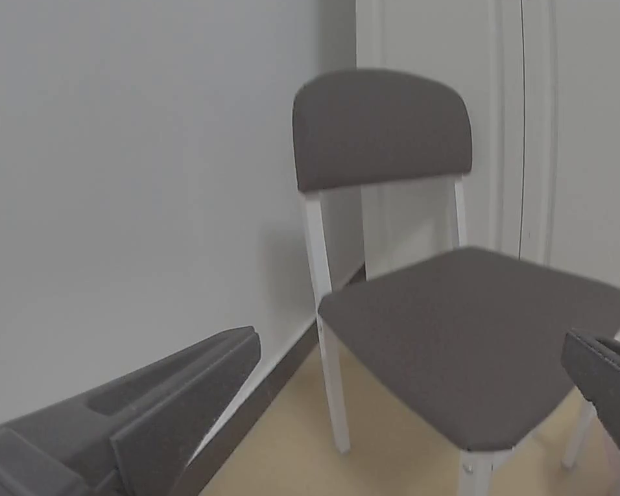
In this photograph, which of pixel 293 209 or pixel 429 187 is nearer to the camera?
pixel 429 187

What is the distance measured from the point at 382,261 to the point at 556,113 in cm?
55.6

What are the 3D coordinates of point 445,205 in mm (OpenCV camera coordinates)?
(310, -93, 730)

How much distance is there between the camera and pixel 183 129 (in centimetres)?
61.2

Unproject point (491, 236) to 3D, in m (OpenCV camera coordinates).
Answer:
(0.415, -0.014, 0.710)

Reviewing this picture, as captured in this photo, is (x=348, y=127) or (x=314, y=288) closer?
(x=348, y=127)

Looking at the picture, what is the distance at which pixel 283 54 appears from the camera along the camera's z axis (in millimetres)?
805

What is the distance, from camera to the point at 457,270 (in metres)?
0.56

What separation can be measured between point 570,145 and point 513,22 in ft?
1.00

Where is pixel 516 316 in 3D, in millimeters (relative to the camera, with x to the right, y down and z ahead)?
(270, 105, 403)

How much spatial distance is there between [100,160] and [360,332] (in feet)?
1.49

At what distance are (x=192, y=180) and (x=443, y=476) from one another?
77.2 centimetres

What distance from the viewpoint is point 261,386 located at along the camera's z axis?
0.87 metres

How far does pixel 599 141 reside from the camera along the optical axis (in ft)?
1.68

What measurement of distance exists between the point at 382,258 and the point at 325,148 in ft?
1.44

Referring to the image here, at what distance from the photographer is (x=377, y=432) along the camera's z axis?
30.28 inches

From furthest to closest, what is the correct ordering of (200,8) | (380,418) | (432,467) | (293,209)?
1. (293,209)
2. (380,418)
3. (432,467)
4. (200,8)

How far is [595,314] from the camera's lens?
354mm

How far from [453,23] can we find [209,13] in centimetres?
52.4

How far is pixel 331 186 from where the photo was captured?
523mm

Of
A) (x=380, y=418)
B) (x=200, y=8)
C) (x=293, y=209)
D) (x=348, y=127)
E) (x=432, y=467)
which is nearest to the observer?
(x=348, y=127)

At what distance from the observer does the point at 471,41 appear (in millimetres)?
569

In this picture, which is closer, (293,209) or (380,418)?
(380,418)
